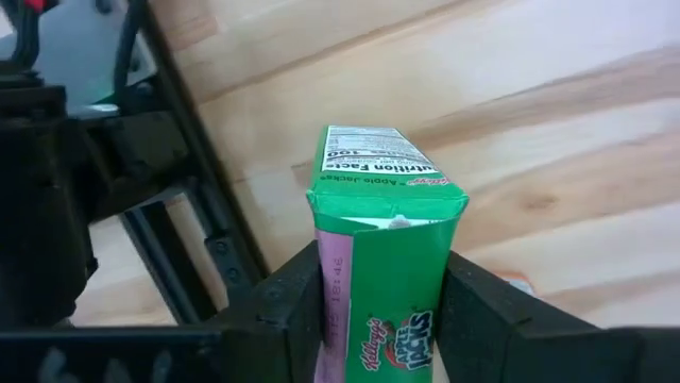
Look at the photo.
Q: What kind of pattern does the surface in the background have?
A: It has a wood-grain pattern with light and darker brown bands.
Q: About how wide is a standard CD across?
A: A standard CD is about 12 centimetres across.
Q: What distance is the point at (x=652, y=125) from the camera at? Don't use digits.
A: Nineteen centimetres.
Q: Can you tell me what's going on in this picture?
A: A small green Kellogg's Apple Jacks box is between the black jaws of a gripper, above a light wooden surface with a black metal frame on the left.
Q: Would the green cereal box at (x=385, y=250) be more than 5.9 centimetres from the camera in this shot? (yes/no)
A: Yes.
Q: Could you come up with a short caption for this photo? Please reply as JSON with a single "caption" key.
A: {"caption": "A gripper holding a small green cereal box over a wooden surface"}
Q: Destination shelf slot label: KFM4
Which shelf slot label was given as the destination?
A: The destination shelf slot label is KFM4.
